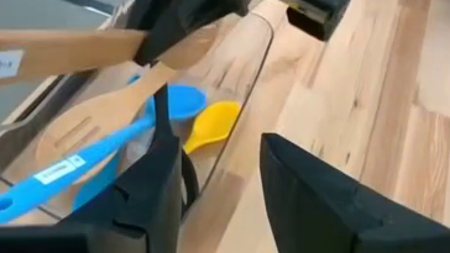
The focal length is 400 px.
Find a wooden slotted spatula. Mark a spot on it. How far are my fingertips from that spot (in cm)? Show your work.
Where the fingertips would meet: at (225, 154), depth ≈ 11.0 cm
Wooden slotted spatula: at (101, 115), depth ≈ 37.4 cm
Ahead = object depth − fingertip depth = 37.4 − 11.0 = 26.4 cm
Right of the fingertips ≈ -9.0 cm
Down from the fingertips ≈ 1.0 cm
Distance = √(ahead² + right² + down²) = √(26.4² + (-9.0)² + 1.0²) = 27.9 cm
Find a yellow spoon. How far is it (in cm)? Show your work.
Pixel: (214, 122)
Opposite edges: (195, 119), (227, 135)
Size in pixels = √((227 − 195)² + (135 − 119)²) = 36 px
True size ≈ 3.8 cm
Depth = focal length × true size ÷ size in pixels = 400 × 3.8 ÷ 36 = 42.2 cm
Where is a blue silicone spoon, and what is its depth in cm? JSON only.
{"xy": [50, 183], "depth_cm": 26.7}
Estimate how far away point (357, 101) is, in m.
0.463
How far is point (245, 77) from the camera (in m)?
0.492
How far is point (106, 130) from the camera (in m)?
0.371
